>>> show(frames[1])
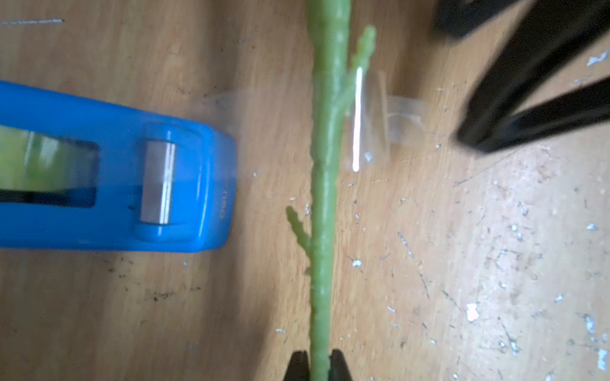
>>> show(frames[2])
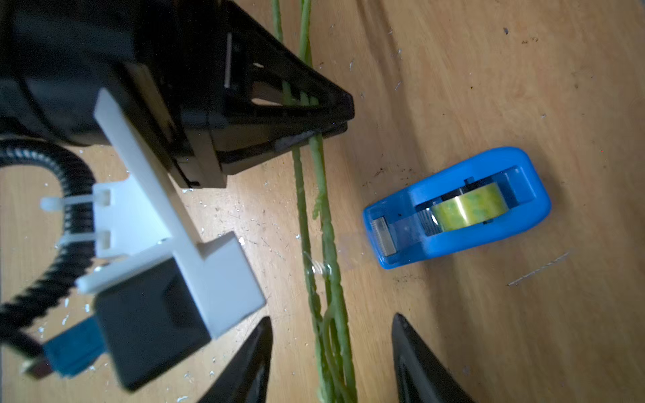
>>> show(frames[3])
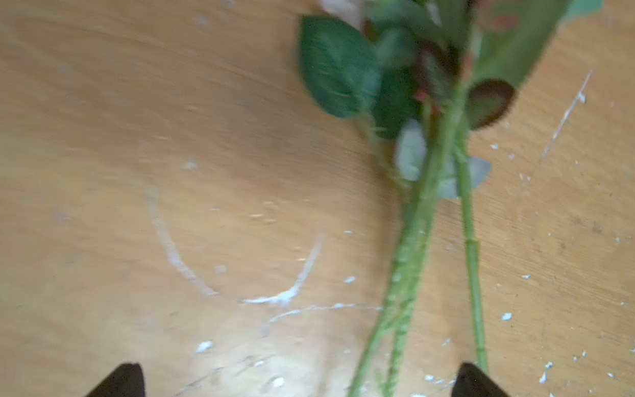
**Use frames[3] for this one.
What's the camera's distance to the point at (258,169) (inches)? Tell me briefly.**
The point at (258,169) has a depth from the camera of 7 inches.

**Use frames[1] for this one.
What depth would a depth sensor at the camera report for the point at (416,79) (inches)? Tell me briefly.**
Relative to the camera, the point at (416,79) sits at a depth of 5 inches.

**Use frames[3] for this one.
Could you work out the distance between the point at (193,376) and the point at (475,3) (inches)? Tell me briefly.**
Taking depth into account, the point at (193,376) and the point at (475,3) are 8 inches apart.

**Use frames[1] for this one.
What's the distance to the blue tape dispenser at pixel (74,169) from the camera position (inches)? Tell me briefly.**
Along the camera's viewing axis, the blue tape dispenser at pixel (74,169) is 4 inches out.

